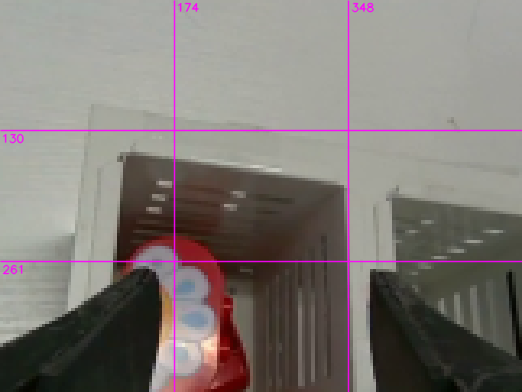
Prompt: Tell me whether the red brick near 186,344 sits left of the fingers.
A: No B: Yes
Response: B: Yes

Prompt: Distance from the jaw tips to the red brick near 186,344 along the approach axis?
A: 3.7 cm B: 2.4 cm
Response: B: 2.4 cm

